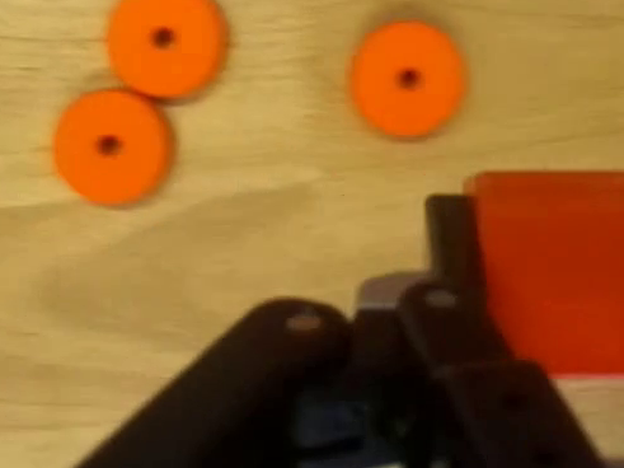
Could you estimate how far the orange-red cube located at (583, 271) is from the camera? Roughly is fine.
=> 6 in
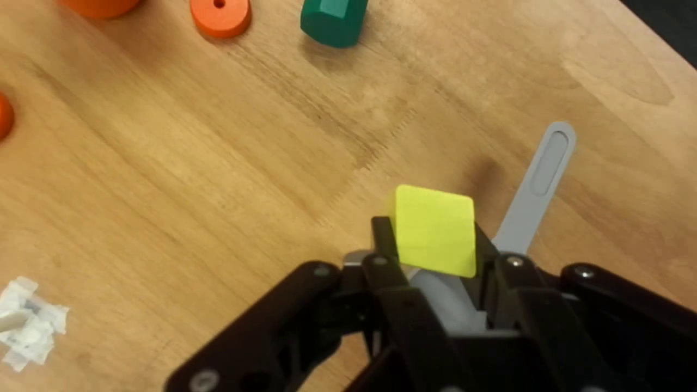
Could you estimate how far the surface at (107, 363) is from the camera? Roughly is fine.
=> 9 in
